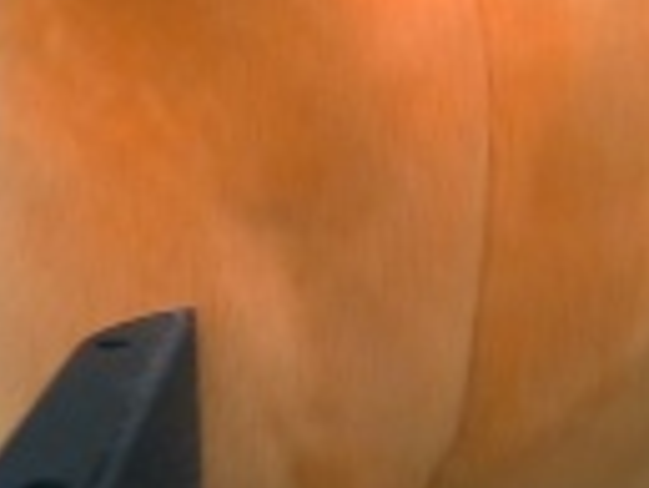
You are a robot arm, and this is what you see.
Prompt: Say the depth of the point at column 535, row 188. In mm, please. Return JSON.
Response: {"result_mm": 115}

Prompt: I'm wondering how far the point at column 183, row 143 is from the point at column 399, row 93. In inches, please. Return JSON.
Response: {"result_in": 1.0}

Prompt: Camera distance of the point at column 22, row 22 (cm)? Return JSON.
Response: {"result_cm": 11.1}

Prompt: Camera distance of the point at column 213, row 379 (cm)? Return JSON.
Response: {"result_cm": 10.5}

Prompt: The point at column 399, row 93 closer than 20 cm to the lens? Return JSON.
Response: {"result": true}

